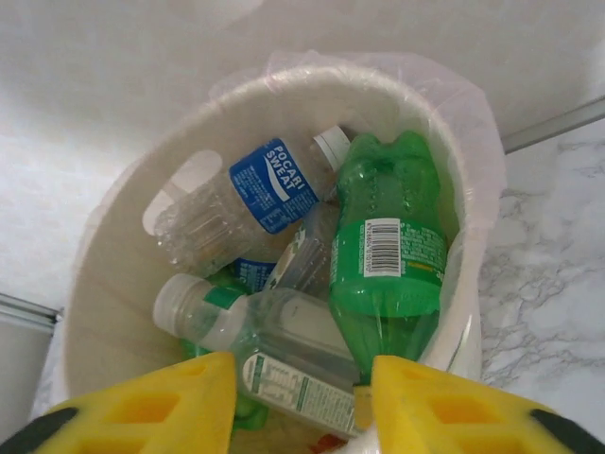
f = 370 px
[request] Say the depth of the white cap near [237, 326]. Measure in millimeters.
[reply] 228 millimeters
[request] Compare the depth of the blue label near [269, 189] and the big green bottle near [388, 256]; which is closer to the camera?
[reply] the big green bottle
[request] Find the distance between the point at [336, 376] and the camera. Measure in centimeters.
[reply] 20.1 centimeters
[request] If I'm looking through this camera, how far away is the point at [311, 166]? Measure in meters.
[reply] 0.273 meters
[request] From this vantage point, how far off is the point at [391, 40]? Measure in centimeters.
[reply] 37.2 centimeters
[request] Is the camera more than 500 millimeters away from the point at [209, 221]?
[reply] nope
